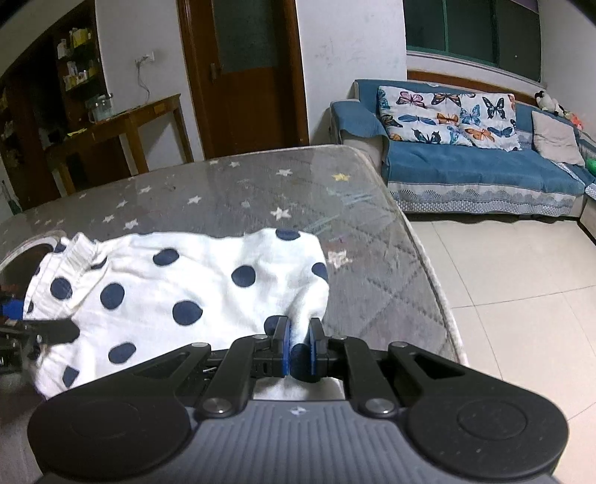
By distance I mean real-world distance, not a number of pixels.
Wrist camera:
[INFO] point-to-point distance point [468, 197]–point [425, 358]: 5 feet
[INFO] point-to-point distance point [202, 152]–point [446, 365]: 8 feet
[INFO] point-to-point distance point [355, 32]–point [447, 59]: 3 feet
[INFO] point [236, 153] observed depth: 8 feet
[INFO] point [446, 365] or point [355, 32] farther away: point [355, 32]
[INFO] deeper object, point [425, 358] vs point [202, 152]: point [202, 152]
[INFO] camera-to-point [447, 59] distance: 6 feet
